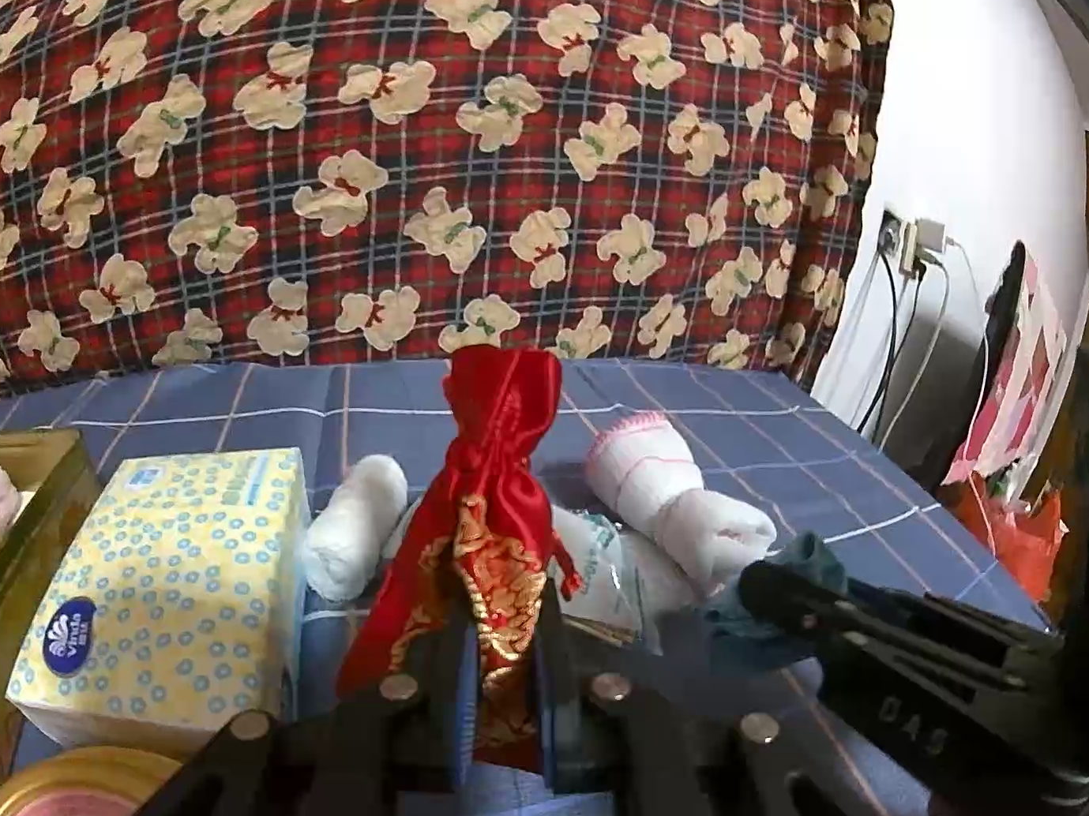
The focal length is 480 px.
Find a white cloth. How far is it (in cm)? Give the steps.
Location: (345, 539)
Opposite edges: (325, 508), (383, 543)
Size in pixels = sqrt((383 - 325)^2 + (543 - 508)^2) = 68 px
Actual size ≈ 2.8 cm
Distance = focal length * actual size / size in pixels = 480 * 2.8 / 68 = 19.8 cm
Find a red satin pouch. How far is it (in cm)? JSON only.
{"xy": [481, 525], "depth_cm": 11.0}
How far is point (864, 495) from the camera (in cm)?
32.8
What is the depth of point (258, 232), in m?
0.32
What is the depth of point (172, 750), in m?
0.09
